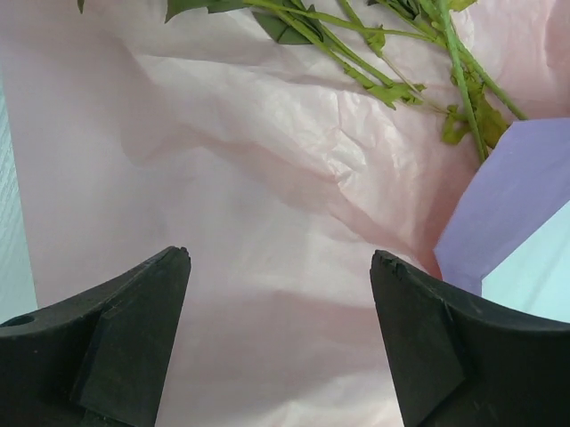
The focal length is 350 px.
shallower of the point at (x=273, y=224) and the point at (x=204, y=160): point at (x=204, y=160)
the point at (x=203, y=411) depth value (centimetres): 24.8
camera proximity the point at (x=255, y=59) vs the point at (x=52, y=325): point at (x=52, y=325)
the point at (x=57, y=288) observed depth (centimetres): 20.1
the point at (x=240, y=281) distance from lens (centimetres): 23.8
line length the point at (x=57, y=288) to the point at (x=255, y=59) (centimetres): 17.6
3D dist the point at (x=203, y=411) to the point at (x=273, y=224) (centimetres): 14.4
